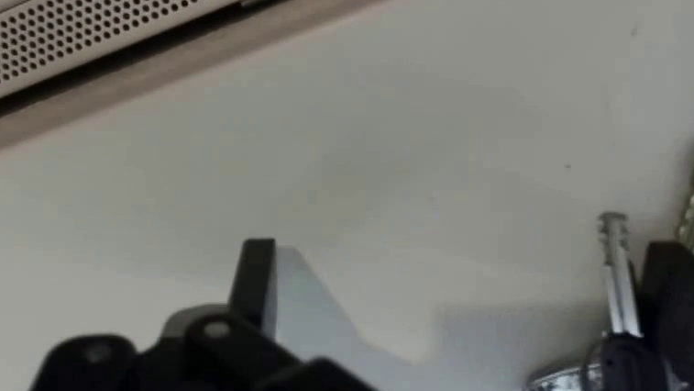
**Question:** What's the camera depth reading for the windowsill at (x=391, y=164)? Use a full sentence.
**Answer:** The windowsill at (x=391, y=164) has a depth from the camera of 15.8 cm.

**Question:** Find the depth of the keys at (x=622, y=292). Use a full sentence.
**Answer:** The distance between the lens and the keys at (x=622, y=292) is 17.1 cm.

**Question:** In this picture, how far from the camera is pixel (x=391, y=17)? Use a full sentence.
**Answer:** From the viewpoint of this photo, pixel (x=391, y=17) is 14.2 cm away.

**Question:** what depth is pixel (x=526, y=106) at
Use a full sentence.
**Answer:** The estimated depth of pixel (x=526, y=106) from the camera is 15.1 cm.

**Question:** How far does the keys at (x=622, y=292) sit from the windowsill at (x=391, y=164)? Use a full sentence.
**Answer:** The estimated distance from the keys at (x=622, y=292) to the windowsill at (x=391, y=164) is 6.8 cm.

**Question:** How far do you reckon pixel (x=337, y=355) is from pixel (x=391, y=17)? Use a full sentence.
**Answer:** The Euclidean distance from pixel (x=337, y=355) to pixel (x=391, y=17) measures 9.2 cm.

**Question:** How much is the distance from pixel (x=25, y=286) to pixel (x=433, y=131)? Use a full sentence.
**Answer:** From pixel (x=25, y=286) to pixel (x=433, y=131) it is 11.1 cm.

